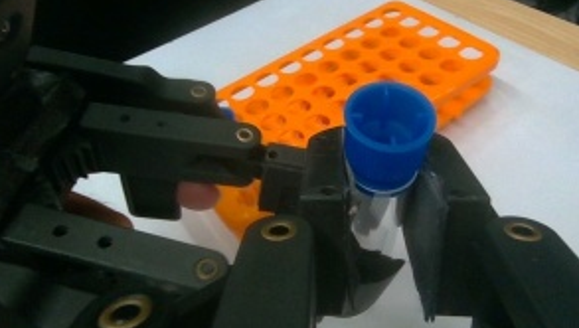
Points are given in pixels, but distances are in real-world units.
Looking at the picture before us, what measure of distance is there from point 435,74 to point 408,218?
0.247 meters

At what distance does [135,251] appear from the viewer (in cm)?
10.4

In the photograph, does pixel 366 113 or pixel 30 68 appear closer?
pixel 366 113

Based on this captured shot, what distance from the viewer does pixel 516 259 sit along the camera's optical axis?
0.059 m

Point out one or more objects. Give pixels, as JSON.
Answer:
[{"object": "blue cap", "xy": [390, 137]}]

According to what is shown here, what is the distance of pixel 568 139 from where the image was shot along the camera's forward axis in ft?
1.003

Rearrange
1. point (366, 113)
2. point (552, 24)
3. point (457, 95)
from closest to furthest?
point (366, 113), point (457, 95), point (552, 24)

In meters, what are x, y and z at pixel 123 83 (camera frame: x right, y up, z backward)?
(-0.048, 0.023, -0.129)

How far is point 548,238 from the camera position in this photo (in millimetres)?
63

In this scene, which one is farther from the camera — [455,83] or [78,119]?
[455,83]

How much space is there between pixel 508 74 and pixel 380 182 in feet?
1.132

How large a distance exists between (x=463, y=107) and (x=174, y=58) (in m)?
0.306

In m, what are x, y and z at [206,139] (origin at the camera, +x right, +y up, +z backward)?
(-0.025, 0.008, -0.133)

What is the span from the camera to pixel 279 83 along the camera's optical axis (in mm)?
332

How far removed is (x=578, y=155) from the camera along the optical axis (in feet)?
0.967

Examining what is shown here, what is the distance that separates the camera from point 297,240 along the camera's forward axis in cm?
6.7

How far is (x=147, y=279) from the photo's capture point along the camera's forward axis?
98mm

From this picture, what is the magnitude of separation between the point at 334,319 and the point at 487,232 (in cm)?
20.5
